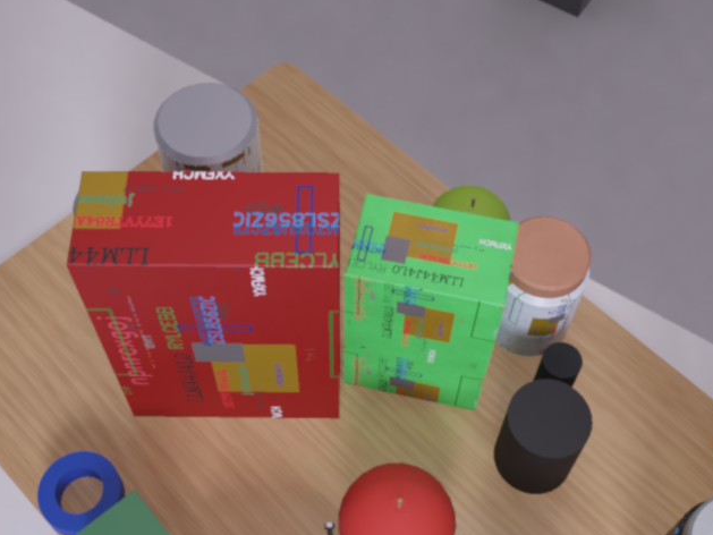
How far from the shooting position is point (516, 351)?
76.0cm

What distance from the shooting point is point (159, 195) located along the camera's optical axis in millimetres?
580

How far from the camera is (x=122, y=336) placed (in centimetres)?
63.0

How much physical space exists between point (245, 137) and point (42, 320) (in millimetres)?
210

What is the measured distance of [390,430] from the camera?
2.423 feet

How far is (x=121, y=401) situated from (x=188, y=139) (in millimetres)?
193

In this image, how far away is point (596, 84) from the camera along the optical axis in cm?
192.6

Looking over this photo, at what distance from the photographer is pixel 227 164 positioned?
2.392ft

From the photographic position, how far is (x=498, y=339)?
2.498 ft

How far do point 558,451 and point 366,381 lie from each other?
0.494 ft

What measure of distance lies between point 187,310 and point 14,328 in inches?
9.30

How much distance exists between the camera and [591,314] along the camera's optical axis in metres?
0.787

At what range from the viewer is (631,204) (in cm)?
179.3

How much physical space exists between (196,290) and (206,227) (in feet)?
0.123

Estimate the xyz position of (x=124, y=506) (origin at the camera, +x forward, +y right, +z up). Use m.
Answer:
(0.662, -0.148, -0.152)

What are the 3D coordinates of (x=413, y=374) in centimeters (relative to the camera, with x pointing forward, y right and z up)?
(71.7, 3.9, -7.3)

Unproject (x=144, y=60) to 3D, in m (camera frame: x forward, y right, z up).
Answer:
(0.912, -0.186, 0.181)

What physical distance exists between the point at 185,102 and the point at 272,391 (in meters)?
0.216
